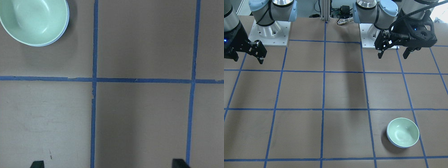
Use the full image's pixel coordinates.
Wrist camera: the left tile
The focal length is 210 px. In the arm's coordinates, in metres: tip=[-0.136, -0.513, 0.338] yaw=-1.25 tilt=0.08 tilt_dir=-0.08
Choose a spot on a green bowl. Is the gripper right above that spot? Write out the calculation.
Green bowl: pixel (32, 11)
Going straight down, the gripper lands at: (92, 107)
Gap right in the image ≈ -0.133 m
Gap up in the image ≈ 0.227 m
Image right, in the arm's axes = (cos(yaw), sin(yaw)) = (cos(-1.25), sin(-1.25)) = (0.315, -0.949)
Image up, in the arm's axes = (-sin(yaw), cos(yaw)) = (0.949, 0.315)
Move = gap right × image right + gap up × image up = -0.133 × (0.315, -0.949) + 0.227 × (0.949, 0.315) = (0.174, 0.198) m
Goal = tip + move = (-0.136, -0.513) + (0.174, 0.198) = (0.038, -0.315) m
Length of the move = √(0.174² + 0.198²) = 0.264 m
Lined up (within 0.02 m)? 0.264 ≥ 0.02, so no
